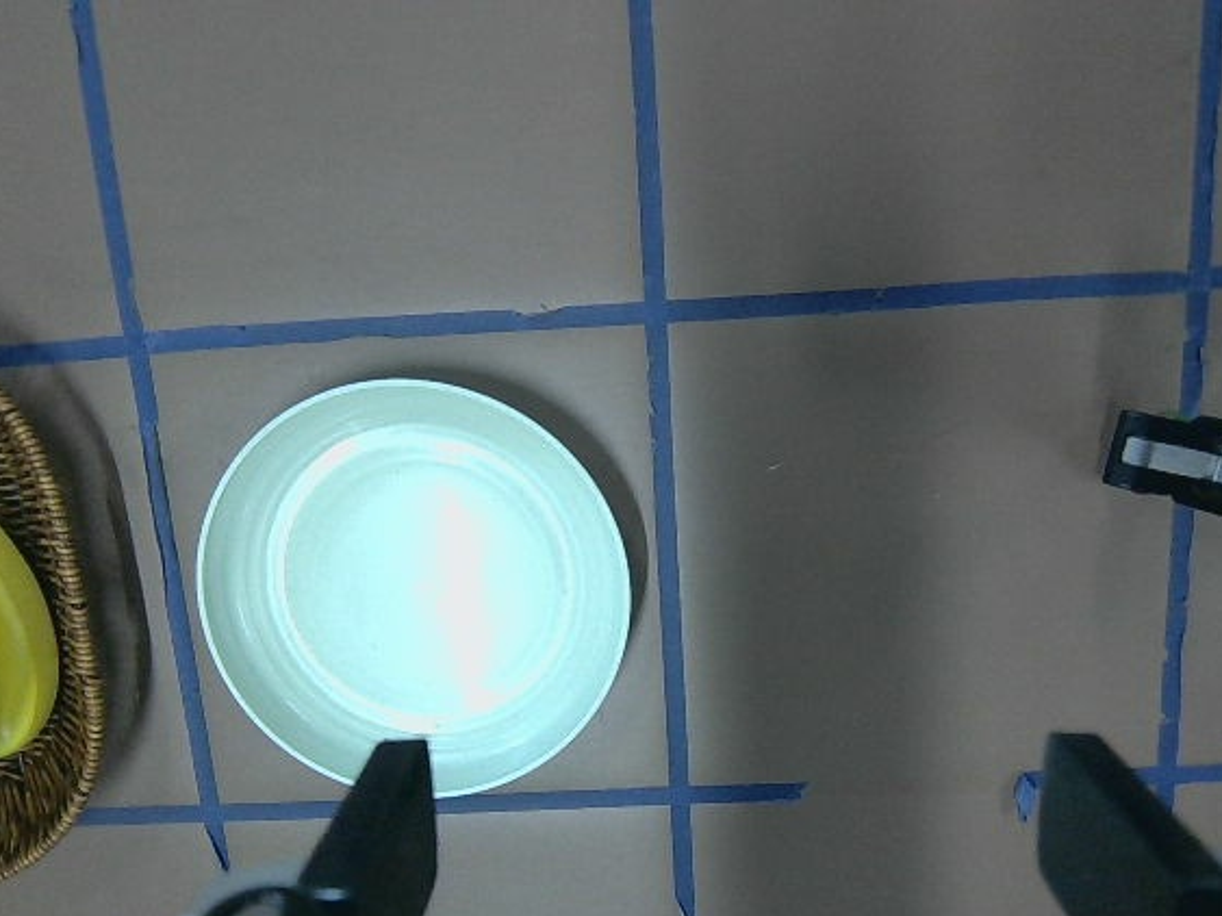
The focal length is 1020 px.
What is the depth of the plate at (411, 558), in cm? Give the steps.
Actual size ~ 19.7 cm
Opposite edges: (198, 587), (628, 587)
Size in the image = 628 - 198 = 430 px
Depth = focal length * actual size / size in the image = 1020 * 19.7 / 430 = 46.7 cm
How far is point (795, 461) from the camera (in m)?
0.47
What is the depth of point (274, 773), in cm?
50.8
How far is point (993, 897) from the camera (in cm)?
51.5
